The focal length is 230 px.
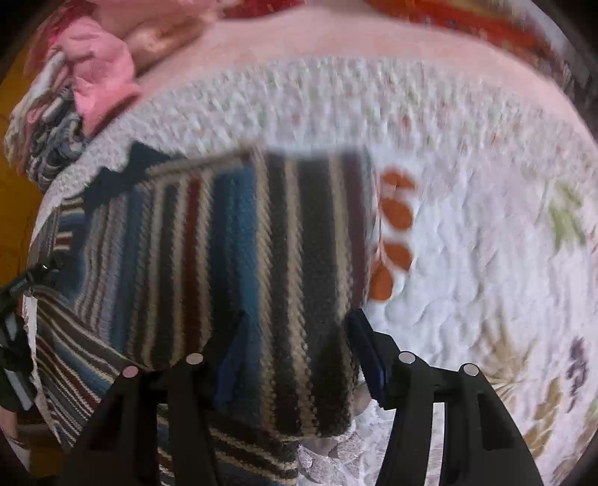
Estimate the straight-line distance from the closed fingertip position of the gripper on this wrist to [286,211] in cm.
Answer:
6.1

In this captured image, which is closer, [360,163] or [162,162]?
[360,163]

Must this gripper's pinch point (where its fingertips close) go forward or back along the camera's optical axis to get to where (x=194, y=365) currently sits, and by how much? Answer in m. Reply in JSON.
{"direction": "back", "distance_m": 0.058}

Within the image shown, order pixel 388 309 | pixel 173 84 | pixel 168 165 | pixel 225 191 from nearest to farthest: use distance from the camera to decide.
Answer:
pixel 388 309 → pixel 225 191 → pixel 168 165 → pixel 173 84

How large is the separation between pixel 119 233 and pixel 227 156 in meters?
0.128

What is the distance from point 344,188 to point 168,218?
0.424 feet

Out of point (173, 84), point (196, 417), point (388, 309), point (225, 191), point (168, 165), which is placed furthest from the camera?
point (173, 84)

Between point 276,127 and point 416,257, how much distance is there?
0.494 feet

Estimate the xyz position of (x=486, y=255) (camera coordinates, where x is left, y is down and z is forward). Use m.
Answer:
(-0.120, 0.001, 0.110)

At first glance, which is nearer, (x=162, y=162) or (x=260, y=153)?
(x=260, y=153)

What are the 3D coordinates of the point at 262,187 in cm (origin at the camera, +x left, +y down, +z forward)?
(2.2, -4.2, 13.8)

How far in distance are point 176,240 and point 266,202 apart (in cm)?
7.1

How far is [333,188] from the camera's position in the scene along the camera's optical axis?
0.418ft

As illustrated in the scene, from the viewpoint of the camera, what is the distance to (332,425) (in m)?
0.092

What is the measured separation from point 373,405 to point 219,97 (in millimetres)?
316

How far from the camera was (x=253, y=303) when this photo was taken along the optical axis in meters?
0.121

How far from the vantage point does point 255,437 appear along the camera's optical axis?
0.096 meters

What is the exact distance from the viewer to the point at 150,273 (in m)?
0.147

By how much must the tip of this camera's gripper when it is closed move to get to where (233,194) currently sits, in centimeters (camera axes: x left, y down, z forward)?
(4.3, -7.5, 1.3)

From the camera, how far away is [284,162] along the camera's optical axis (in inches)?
5.45

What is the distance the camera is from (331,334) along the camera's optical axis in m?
0.108

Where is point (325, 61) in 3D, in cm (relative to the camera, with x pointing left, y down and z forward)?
(-3.2, -22.5, 19.7)

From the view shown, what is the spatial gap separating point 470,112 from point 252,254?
0.232 m

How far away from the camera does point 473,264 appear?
0.111 m

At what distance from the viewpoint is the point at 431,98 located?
152 mm

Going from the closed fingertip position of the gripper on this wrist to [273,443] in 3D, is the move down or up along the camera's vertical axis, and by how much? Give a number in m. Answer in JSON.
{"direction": "down", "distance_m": 0.068}

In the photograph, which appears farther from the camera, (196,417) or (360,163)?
(360,163)
